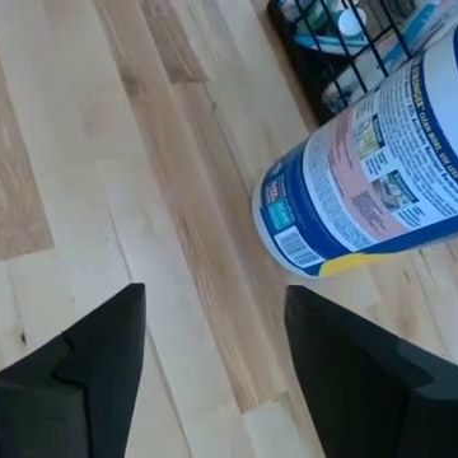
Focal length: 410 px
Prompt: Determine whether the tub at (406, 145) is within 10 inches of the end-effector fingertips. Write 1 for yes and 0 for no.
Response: 1

